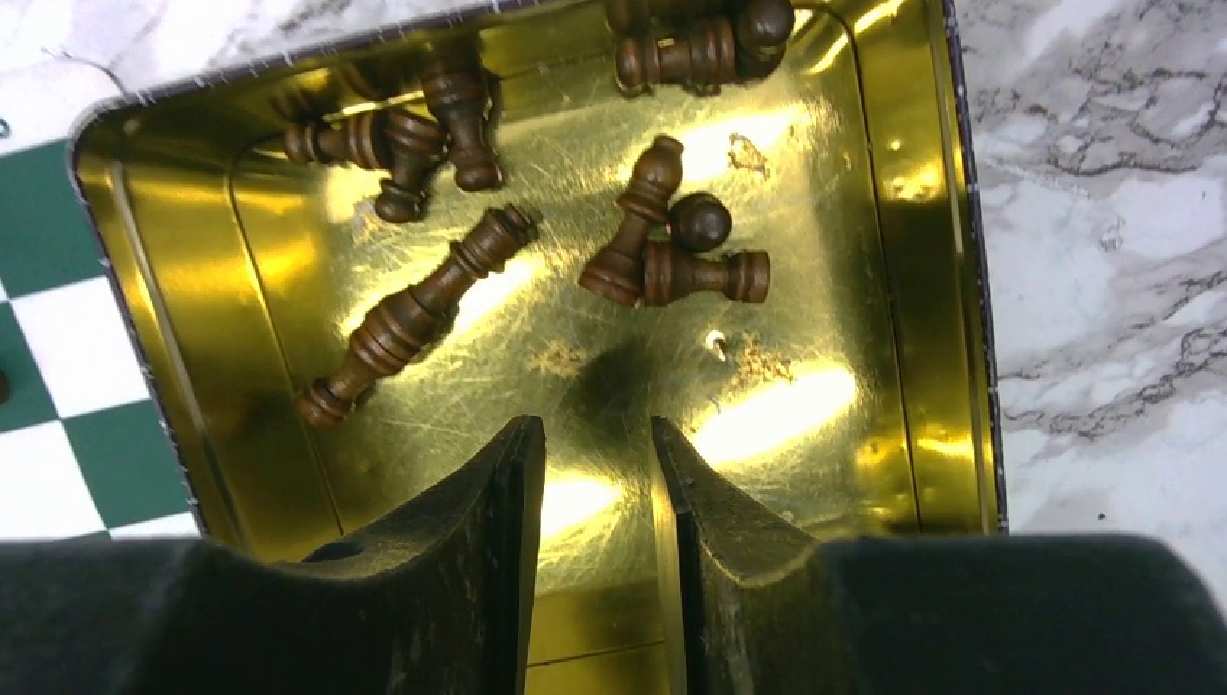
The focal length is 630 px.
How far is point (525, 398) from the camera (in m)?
0.180
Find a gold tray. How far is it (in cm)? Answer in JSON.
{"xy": [824, 384], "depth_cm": 17.7}
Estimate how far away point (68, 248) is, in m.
0.177
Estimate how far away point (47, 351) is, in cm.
18.3
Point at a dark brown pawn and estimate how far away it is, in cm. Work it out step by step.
Pixel: (402, 325)
Endpoints: (301, 416), (524, 214)
Apparent size = sqrt((524 - 301)^2 + (416 - 214)^2) = 301 px
Physical size ≈ 8.0 cm
Depth = focal length * physical size / apparent size = 630 * 8.0 / 301 = 16.7 cm
